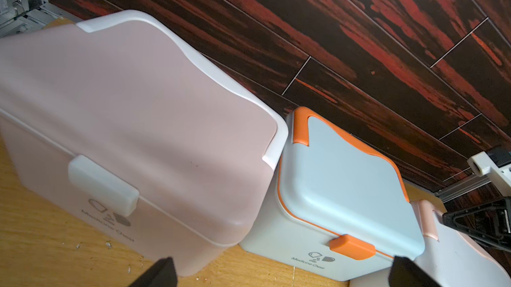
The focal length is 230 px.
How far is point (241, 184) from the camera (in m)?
0.19
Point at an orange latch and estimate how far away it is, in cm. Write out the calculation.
Location: (353, 247)
Edge pixels: (332, 239), (373, 256)
Size in the image = √((373 - 332)² + (256 - 239)²) = 44 px
Physical size ≈ 5.1 cm
Depth = focal length × physical size / size in the image = 230 × 5.1 / 44 = 26.7 cm
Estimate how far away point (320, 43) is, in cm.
43.0
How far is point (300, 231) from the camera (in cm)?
25.5
